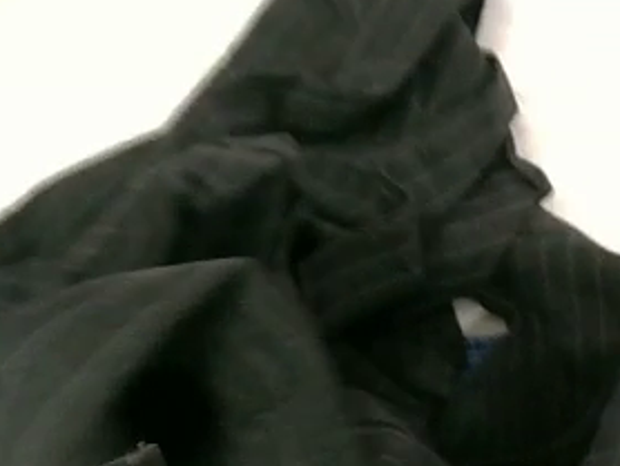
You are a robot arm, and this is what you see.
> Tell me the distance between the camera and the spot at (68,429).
17.2 cm
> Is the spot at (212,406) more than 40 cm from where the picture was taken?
no
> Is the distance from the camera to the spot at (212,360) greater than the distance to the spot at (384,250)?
no
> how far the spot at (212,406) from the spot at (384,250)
16.9 cm
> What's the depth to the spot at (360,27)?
41.6 cm
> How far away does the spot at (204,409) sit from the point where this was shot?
18.8 cm
